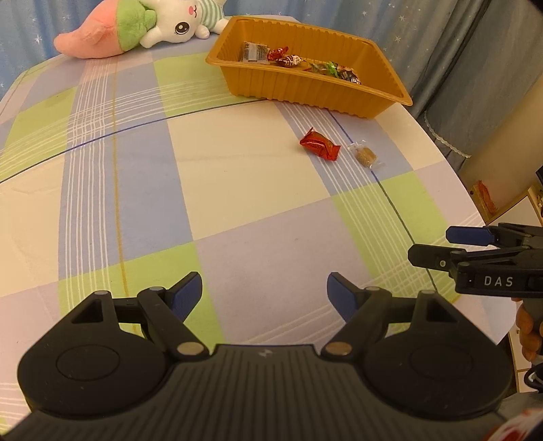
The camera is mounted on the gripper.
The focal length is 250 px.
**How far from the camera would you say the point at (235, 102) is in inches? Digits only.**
12.7

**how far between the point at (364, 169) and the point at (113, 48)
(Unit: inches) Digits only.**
19.0

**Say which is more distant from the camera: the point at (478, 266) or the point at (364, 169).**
point at (364, 169)

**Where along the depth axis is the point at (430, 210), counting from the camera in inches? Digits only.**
10.9

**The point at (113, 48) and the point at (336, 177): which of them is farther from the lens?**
point at (113, 48)

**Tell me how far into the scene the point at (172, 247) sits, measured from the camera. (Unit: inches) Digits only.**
8.6

